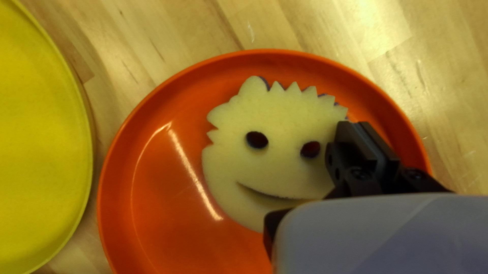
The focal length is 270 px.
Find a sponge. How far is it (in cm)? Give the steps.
Location: (244, 167)
Opposite edges: (254, 230), (283, 87)
Apparent size = √((283 − 254)² + (230 − 87)²) = 146 px
True size ≈ 9.9 cm
Depth = focal length × true size ÷ apparent size = 270 × 9.9 ÷ 146 = 18.3 cm
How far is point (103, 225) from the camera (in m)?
0.208
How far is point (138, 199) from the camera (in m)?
0.226
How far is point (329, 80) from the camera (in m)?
0.193
